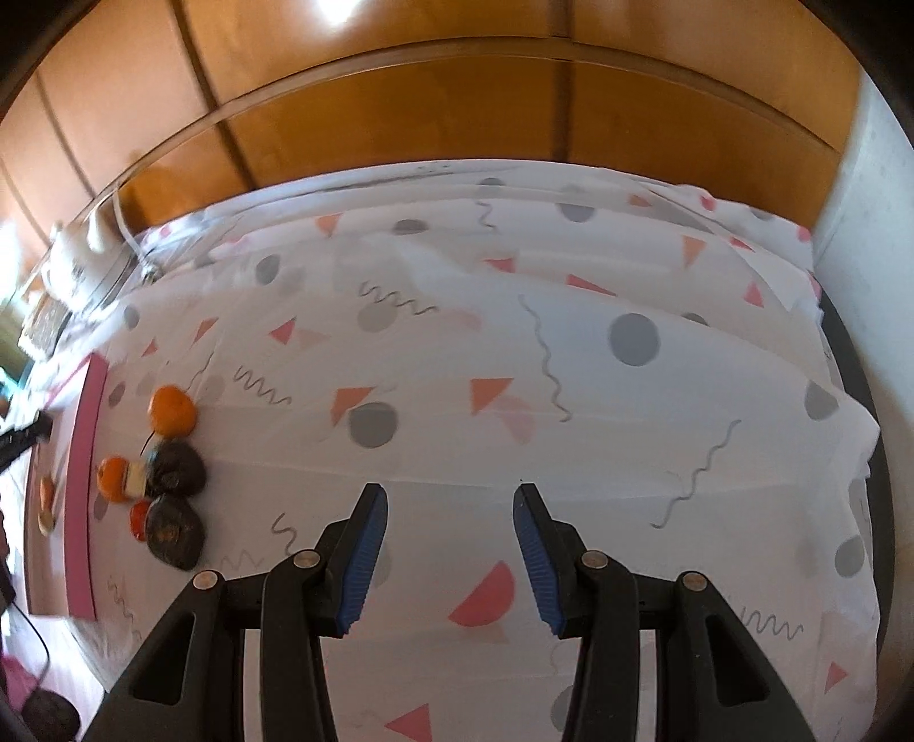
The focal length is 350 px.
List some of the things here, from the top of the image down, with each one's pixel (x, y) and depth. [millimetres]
- orange fruit: [172, 414], 196 mm
- dark round fruit: [175, 468], 174 mm
- dark round fruit: [175, 533], 157 mm

